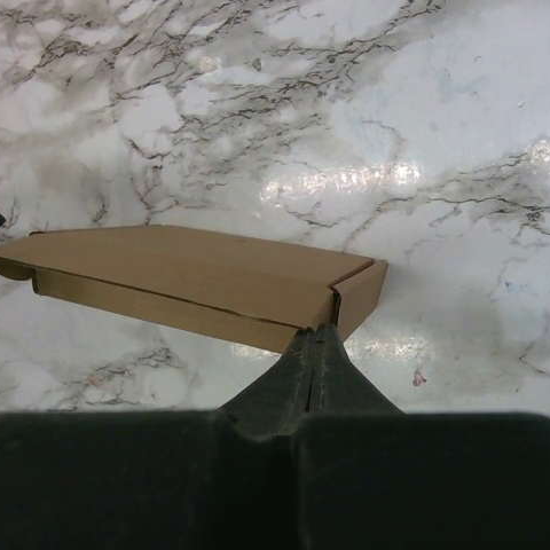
you're the gripper. is the box at (228, 287) less than 2.1 centimetres from your fingertips? Answer yes or no.
No

